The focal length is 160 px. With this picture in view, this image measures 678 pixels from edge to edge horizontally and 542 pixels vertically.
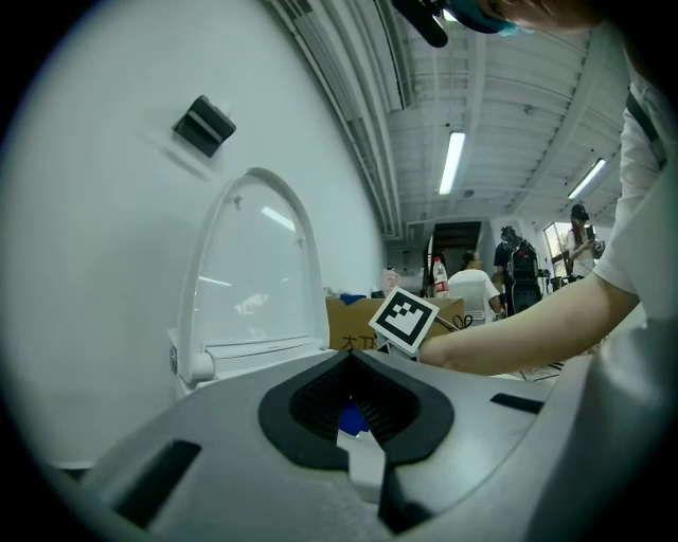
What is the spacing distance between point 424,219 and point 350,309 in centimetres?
356.1

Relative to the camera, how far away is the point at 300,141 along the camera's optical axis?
33.15 inches

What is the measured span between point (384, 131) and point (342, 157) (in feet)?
1.891

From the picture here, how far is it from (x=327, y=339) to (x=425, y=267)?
4.133m

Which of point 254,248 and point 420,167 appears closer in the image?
point 254,248

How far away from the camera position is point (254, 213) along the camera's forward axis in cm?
38.7

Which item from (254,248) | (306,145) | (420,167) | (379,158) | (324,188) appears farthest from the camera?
(420,167)

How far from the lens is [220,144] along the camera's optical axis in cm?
39.6

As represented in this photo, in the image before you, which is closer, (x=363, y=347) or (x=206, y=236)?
(x=206, y=236)

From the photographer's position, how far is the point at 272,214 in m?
0.455

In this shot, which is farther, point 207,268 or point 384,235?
point 384,235

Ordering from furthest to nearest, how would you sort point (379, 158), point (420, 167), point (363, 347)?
point (420, 167)
point (379, 158)
point (363, 347)

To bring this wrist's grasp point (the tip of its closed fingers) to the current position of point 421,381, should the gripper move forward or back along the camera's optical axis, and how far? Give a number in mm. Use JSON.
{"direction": "back", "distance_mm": 50}

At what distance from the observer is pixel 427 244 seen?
161.92 inches

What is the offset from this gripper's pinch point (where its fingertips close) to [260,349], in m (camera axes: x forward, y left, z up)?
(0.170, 0.171, -0.104)

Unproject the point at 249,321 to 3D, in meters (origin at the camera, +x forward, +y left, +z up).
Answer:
(0.309, 0.199, -0.108)

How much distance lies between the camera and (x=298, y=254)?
536 millimetres

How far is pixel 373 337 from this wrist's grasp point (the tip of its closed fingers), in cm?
68.6

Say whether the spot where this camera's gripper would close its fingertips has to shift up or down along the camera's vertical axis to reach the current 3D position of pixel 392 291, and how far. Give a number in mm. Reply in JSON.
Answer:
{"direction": "up", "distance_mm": 26}

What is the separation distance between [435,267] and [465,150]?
229.6 centimetres

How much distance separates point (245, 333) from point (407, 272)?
4050 millimetres

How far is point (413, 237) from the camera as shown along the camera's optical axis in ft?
13.214

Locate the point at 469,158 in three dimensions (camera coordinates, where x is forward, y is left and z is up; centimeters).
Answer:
(182.5, -202.8, 179.9)

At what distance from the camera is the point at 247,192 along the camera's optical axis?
368mm

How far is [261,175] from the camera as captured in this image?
0.404m

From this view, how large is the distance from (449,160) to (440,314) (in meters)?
2.273

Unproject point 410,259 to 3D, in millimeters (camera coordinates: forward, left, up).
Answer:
(3940, -1762, 290)
